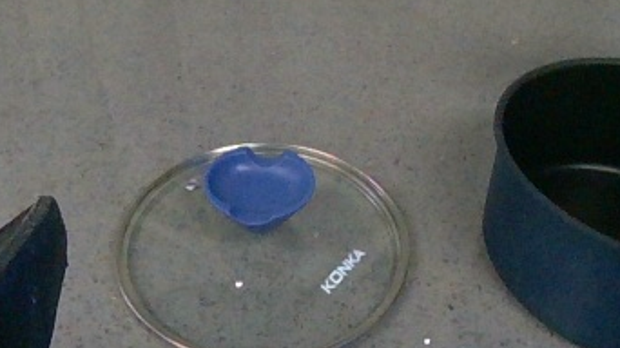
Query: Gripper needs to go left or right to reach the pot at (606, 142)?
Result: right
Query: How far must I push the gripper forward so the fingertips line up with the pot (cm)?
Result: 30.5
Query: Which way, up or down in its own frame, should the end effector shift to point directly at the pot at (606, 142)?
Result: down
